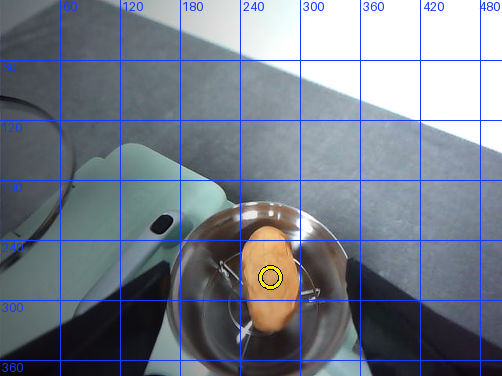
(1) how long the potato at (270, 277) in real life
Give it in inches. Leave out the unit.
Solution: 3.5
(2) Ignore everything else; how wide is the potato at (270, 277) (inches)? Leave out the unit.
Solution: 1.9
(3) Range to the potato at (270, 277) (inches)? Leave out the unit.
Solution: 11.6
